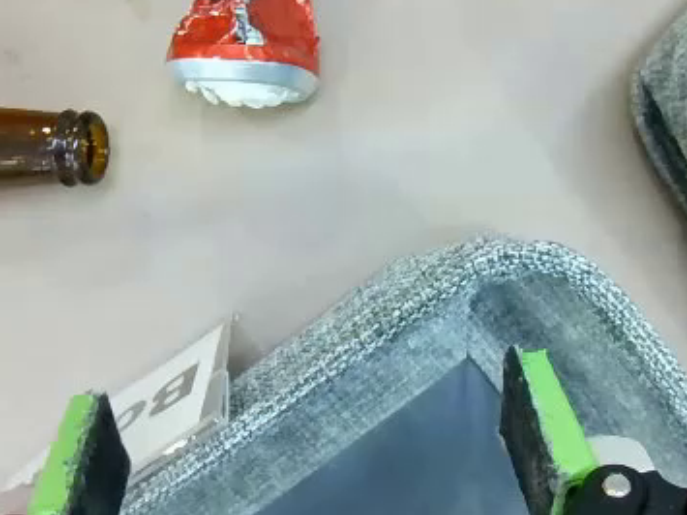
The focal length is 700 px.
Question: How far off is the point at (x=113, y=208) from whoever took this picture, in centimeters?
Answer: 25.6 centimeters

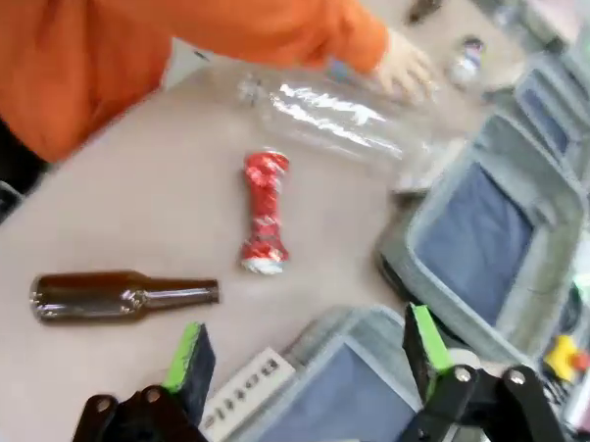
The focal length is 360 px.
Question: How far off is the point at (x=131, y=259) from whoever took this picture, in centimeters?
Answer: 35.7 centimeters

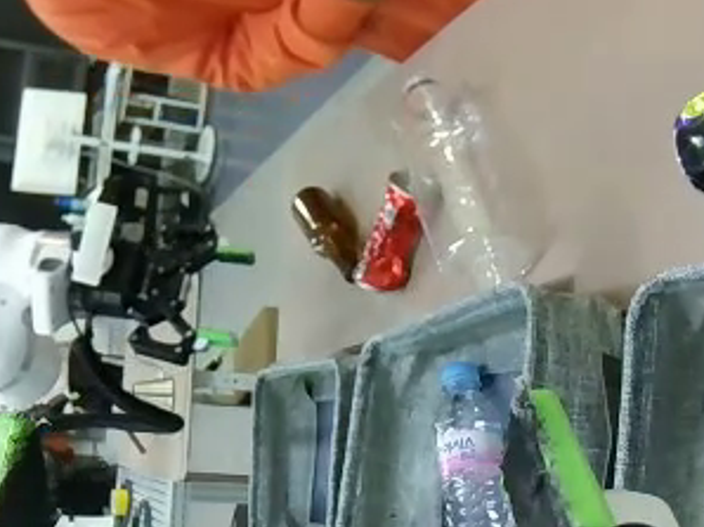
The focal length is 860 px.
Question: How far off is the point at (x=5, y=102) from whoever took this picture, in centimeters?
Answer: 563.4 centimeters

